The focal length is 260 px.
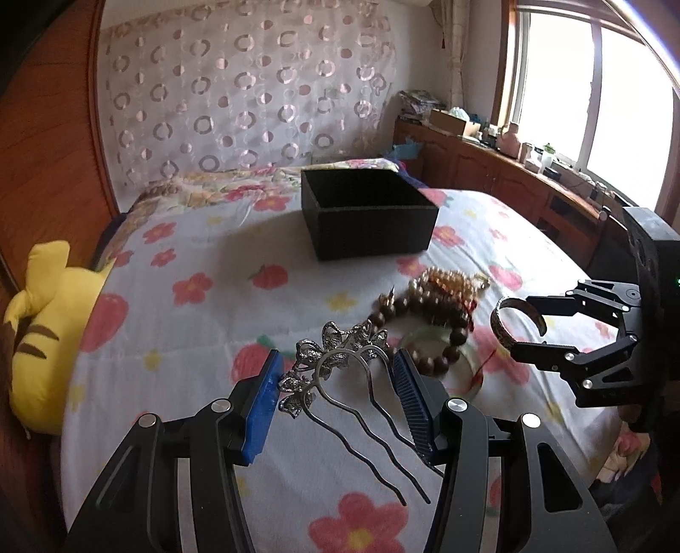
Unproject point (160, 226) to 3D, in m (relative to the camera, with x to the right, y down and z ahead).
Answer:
(-0.260, -0.090, 0.308)

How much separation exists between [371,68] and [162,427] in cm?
234.4

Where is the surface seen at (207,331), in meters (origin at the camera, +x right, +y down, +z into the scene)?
(-0.105, 0.034, 0.188)

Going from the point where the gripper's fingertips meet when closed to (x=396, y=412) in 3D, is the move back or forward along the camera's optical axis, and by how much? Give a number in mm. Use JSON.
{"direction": "forward", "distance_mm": 23}

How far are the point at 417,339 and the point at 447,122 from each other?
6.262 ft

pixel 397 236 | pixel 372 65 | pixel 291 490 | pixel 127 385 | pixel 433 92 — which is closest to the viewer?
pixel 291 490

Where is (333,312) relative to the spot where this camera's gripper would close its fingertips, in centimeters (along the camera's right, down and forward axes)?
(-0.5, -1.6, 8.3)

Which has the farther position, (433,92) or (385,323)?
(433,92)

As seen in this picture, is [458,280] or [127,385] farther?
[458,280]

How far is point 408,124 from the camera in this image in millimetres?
1805

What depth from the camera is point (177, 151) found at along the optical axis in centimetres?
148.6

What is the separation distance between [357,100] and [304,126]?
0.487 meters

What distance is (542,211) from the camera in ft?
3.334

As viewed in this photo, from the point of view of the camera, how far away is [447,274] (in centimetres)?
22.8

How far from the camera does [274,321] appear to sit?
20.2 cm

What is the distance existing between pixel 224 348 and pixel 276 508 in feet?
0.390

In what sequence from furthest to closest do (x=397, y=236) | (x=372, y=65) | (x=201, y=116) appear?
(x=372, y=65), (x=201, y=116), (x=397, y=236)

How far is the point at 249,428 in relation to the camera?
0.227 feet

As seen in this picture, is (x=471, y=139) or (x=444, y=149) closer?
(x=471, y=139)

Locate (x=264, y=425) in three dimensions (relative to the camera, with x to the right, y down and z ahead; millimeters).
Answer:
(-27, 49, 83)

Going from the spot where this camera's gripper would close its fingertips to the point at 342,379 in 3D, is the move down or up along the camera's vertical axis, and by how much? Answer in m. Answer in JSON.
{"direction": "down", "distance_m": 0.026}

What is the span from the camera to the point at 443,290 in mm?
212

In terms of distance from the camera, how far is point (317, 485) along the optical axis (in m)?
0.116

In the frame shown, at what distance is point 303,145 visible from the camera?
186.4 centimetres

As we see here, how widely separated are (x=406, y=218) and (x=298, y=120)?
1.950 meters

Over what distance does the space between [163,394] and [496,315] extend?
0.261m

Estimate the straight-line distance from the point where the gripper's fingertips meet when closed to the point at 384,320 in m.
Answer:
0.084
